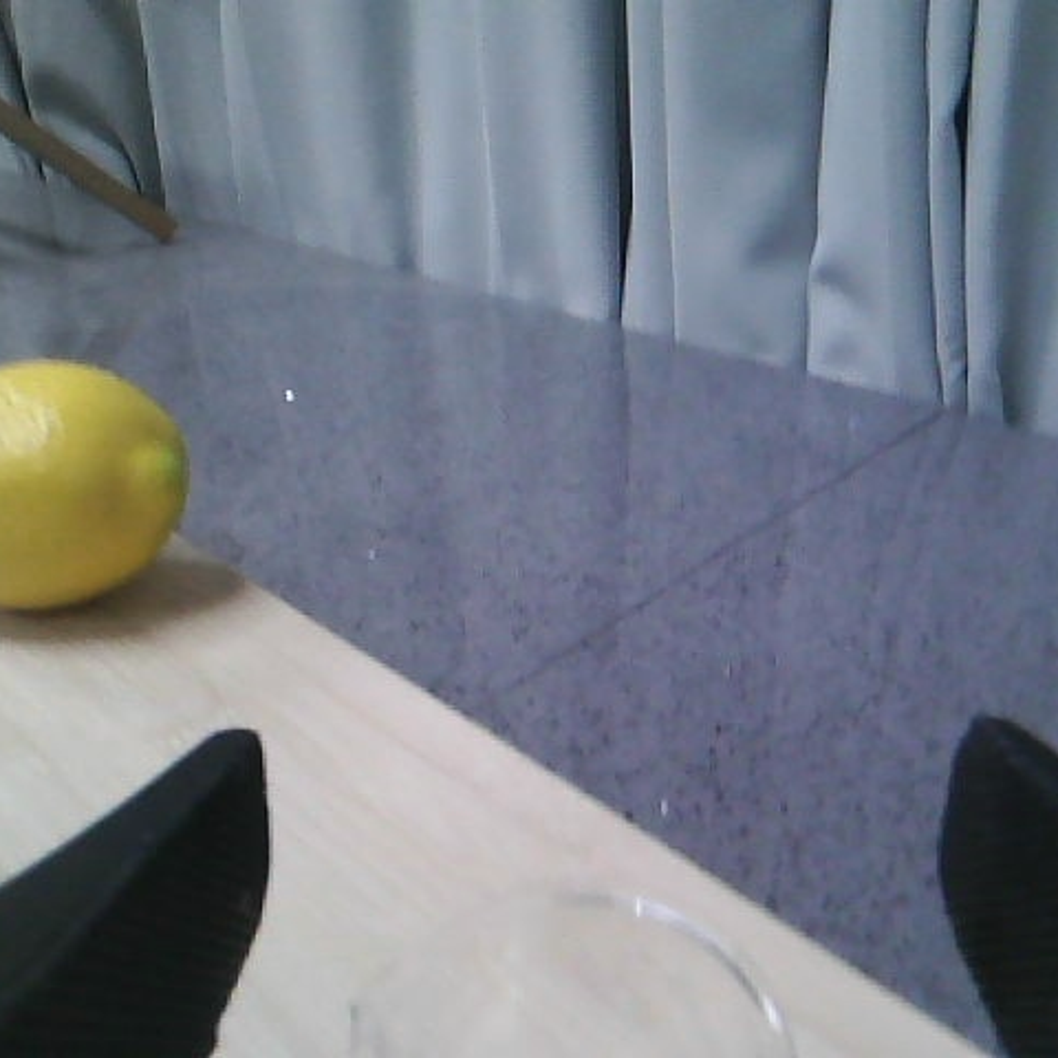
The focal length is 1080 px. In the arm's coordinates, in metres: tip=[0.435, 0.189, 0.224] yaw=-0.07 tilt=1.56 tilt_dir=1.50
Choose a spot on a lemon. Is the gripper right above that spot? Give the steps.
Lemon: pixel (49, 468)
Spot straight below the gripper: below the image
Error right in the image ≈ -0.141 m
Error up in the image ≈ 0.161 m
Image right, in the arm's axes = (cos(yaw), sin(yaw)) = (cos(-0.07), sin(-0.07)) = (0.998, -0.070)
Image up, in the arm's axes = (-sin(yaw), cos(yaw)) = (0.070, 0.998)
Move = error right * image right + error up * image up = -0.141 * (0.998, -0.070) + 0.161 * (0.070, 0.998) = (-0.129, 0.171) m
New position = tip + move = (0.435, 0.189) + (-0.129, 0.171) = (0.306, 0.360) m
Distance to move = sqrt((-0.129)^2 + 0.171^2) = 0.214 m
Lined up (within 0.02 m)? 0.214 >= 0.02, so no
